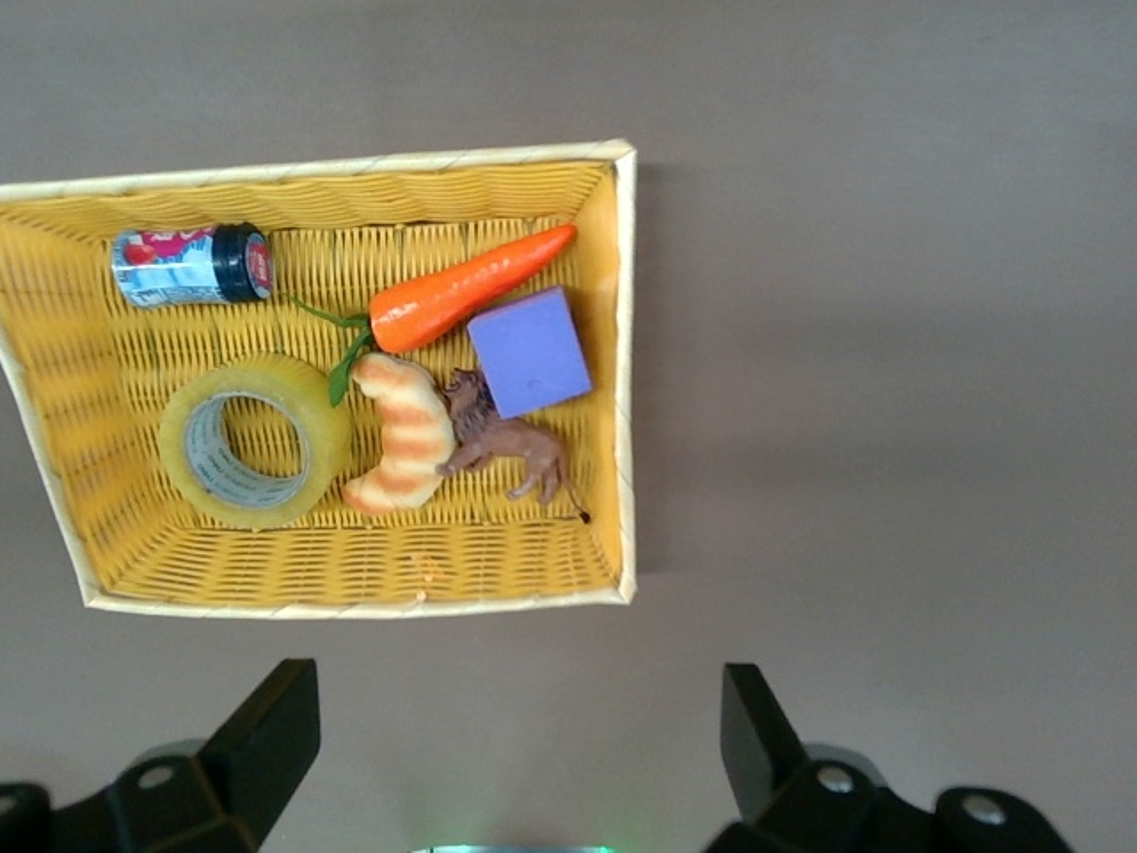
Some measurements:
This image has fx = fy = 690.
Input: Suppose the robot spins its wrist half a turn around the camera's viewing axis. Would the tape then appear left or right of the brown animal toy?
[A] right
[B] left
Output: A
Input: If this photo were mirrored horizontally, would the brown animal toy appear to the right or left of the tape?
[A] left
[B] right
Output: A
